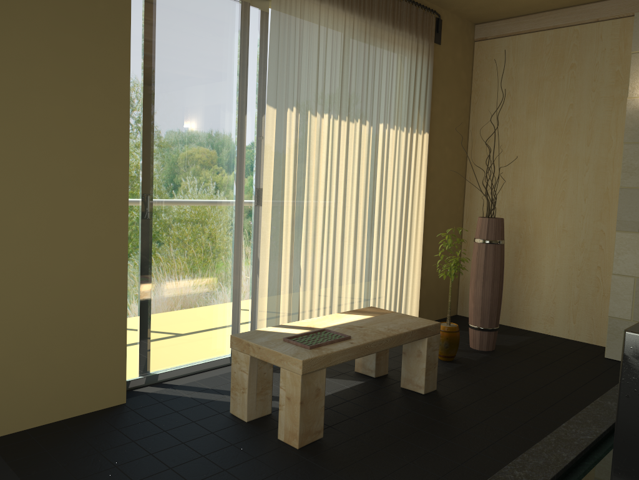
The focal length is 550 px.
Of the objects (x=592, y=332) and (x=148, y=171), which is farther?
(x=592, y=332)

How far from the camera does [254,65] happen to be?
3502 mm

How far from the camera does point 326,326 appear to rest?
2993 mm

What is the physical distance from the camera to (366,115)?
3.95m

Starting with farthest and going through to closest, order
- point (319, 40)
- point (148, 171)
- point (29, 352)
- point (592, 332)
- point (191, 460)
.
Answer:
point (592, 332) → point (319, 40) → point (148, 171) → point (29, 352) → point (191, 460)

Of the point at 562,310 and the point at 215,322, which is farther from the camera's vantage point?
the point at 562,310

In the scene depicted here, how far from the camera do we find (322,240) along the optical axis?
375 centimetres

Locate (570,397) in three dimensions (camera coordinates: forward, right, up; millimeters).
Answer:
(3203, 1454, -957)

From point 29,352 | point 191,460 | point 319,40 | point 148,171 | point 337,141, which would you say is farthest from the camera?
point 337,141

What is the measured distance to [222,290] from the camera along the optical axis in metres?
3.44

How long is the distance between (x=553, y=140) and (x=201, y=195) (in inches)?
116

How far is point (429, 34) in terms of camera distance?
4.44 meters

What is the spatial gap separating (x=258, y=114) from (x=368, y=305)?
5.34 ft

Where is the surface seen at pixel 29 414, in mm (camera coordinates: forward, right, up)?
(2517, -1319, -832)

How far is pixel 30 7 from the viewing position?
237 centimetres

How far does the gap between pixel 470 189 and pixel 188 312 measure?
2.94 metres

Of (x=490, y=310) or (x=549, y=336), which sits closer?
(x=490, y=310)

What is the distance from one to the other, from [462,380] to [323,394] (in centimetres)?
124

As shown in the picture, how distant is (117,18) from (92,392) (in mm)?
1812

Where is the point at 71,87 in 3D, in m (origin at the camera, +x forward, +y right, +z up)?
(2.52, -1.13, 0.66)

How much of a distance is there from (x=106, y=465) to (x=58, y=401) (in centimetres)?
54

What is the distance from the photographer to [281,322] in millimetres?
3544

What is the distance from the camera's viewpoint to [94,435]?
2.48 metres
